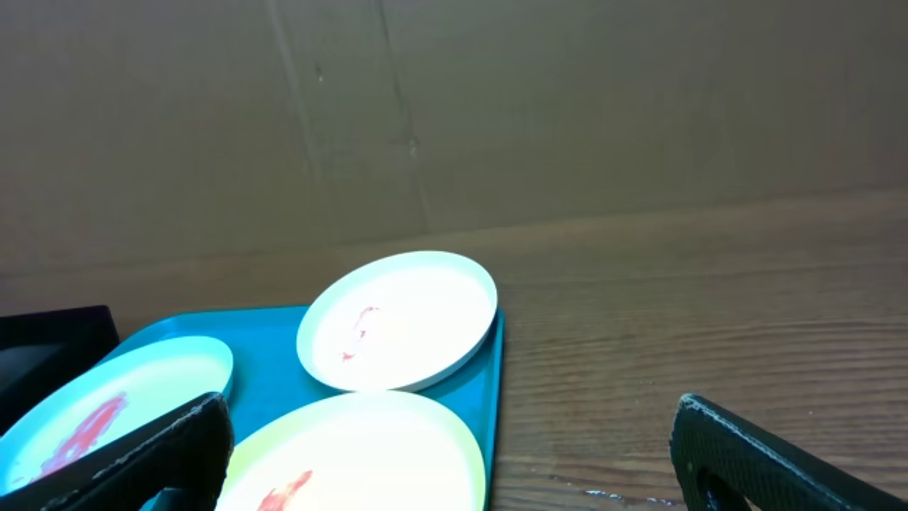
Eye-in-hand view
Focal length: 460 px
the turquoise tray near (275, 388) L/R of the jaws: left
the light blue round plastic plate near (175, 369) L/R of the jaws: left
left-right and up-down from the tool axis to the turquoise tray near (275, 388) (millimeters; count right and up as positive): [-154, -202]
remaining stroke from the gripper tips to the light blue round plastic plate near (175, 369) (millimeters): 284
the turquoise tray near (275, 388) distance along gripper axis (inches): 10
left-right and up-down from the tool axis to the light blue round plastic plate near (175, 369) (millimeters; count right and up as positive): [-270, -217]
